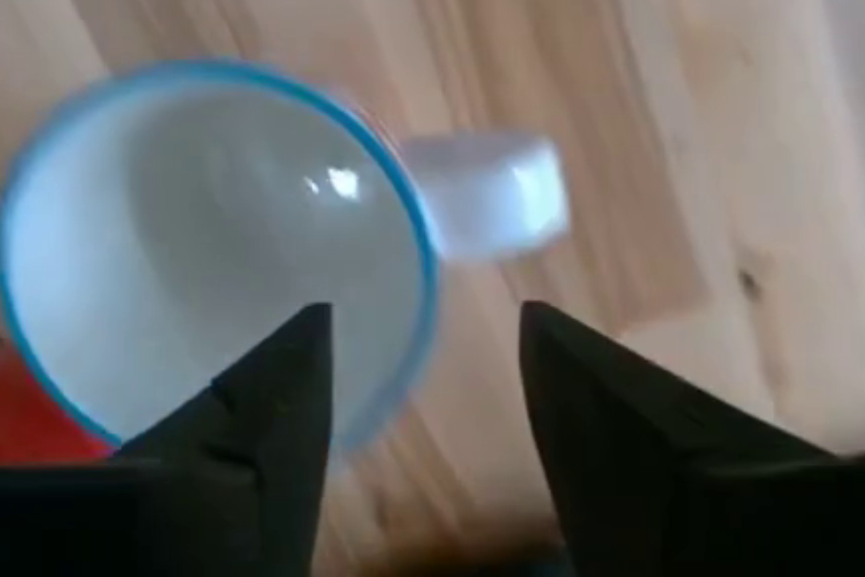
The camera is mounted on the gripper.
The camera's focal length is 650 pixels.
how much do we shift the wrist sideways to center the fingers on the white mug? left 2.5 inches
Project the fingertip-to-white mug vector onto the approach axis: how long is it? 4.3 inches
